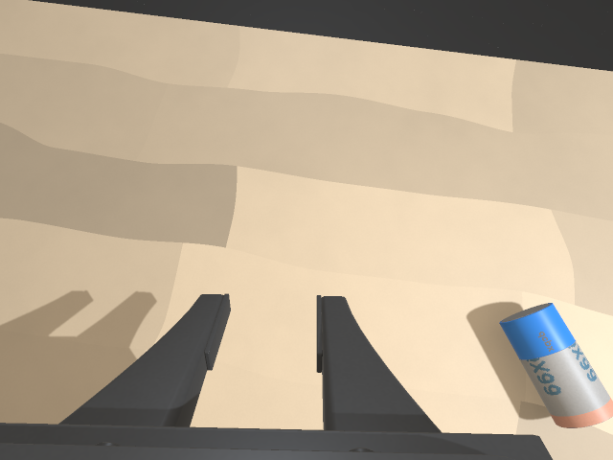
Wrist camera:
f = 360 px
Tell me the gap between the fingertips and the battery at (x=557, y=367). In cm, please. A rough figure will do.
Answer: 14 centimeters.
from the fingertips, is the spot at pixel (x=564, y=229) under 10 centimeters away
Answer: No.
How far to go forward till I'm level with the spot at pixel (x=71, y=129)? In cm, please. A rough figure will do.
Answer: 15 centimeters.
